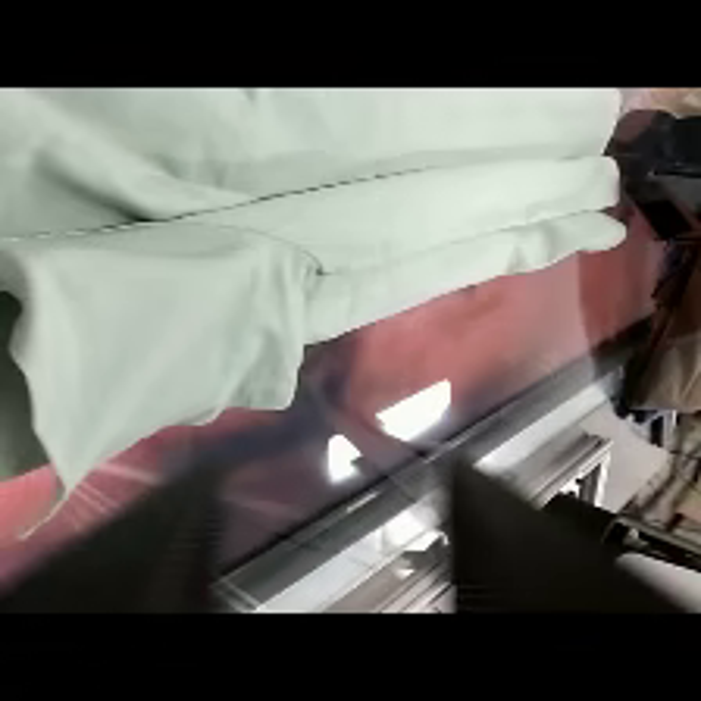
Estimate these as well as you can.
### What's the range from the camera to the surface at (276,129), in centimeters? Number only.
39.4

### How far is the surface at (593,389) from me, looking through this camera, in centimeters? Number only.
90.0

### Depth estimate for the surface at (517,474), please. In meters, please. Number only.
0.806

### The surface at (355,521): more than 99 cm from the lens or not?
No.

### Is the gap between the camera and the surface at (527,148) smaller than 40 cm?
No.

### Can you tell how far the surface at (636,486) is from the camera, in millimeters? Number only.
1196

